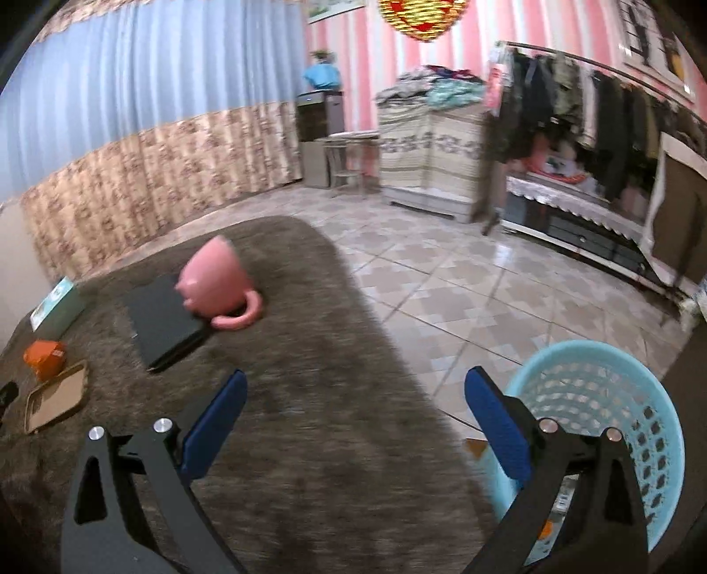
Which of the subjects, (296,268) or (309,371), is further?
(296,268)

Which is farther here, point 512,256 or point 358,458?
point 512,256

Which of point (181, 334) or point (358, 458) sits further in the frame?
point (181, 334)

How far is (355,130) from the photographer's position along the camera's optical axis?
2390 millimetres

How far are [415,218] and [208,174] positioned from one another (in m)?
1.879

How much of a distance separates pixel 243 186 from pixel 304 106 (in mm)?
1022

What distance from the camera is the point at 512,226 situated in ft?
5.170

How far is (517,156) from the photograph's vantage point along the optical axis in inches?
52.50

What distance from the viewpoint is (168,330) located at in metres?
0.230

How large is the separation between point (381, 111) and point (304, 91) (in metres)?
1.238

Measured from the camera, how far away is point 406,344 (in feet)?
2.938

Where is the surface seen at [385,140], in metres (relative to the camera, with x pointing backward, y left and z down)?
(-1.792, -0.227, -1.105)

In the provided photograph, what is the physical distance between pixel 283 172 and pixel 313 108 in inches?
29.99

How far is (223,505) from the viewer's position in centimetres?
11.4

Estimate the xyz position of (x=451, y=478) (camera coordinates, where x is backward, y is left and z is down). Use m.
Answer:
(-0.133, -0.061, 0.119)

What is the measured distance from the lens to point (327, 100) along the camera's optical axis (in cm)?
212.1

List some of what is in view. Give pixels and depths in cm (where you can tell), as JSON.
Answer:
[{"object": "tiled floor", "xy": [464, 286], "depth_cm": 115.2}, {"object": "clothes rack", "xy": [574, 110]}, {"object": "light blue trash basket", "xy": [618, 398]}]

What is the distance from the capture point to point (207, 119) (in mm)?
1812
